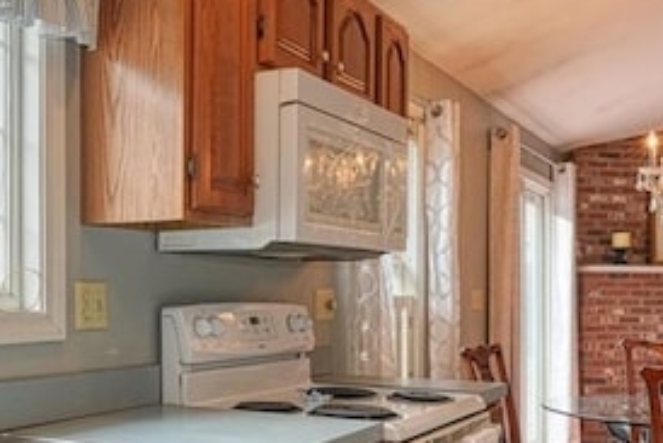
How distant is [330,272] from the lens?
3155 millimetres

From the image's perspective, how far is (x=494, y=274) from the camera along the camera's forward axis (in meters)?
4.93

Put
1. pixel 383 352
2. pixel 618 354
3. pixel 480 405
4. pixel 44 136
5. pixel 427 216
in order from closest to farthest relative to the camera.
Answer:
pixel 44 136
pixel 480 405
pixel 383 352
pixel 427 216
pixel 618 354

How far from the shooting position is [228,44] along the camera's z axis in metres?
1.97

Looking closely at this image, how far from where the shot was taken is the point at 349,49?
2564 mm

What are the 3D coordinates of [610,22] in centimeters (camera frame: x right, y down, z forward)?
(130, -93, 443)

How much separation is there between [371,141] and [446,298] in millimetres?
1747

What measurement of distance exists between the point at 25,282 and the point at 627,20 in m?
3.58

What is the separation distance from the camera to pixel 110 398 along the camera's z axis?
6.19 ft

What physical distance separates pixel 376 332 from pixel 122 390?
1.50 m

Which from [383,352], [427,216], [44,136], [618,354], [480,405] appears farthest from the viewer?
[618,354]

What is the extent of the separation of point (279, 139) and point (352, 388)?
85 cm

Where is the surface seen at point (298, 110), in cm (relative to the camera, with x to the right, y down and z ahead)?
(-9, -27, 208)

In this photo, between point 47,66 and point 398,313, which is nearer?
point 47,66

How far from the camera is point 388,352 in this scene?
335 centimetres

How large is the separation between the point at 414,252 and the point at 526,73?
1.42 meters

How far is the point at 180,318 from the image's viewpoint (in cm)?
209

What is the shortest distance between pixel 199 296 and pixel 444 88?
2429mm

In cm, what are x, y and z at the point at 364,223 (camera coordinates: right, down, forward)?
(8, 1, 241)

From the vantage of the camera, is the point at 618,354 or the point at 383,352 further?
the point at 618,354

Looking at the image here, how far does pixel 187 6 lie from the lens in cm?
184

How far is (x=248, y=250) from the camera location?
2.14m

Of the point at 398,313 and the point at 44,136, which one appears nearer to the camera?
the point at 44,136
